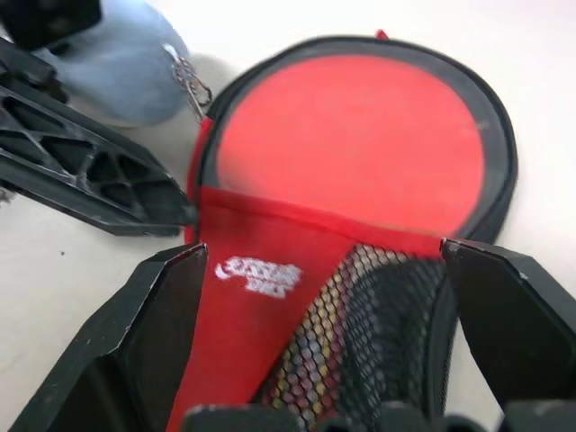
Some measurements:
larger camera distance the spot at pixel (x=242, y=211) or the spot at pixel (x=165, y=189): the spot at pixel (x=242, y=211)
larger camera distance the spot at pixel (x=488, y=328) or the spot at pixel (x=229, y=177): the spot at pixel (x=229, y=177)
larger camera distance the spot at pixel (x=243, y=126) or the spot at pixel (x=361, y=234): the spot at pixel (x=243, y=126)
